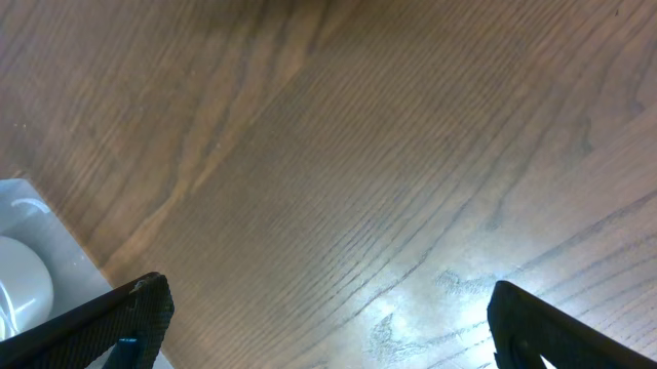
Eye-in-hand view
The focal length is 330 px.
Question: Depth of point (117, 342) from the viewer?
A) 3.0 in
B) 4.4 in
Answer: A

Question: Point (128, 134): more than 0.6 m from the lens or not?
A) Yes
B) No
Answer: B

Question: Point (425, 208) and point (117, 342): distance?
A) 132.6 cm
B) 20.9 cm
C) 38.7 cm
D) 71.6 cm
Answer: B

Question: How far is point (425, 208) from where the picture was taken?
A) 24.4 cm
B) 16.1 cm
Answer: A

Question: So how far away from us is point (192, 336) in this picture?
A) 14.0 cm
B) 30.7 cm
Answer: B

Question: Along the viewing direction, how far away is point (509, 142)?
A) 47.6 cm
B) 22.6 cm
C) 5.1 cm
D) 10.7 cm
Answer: B

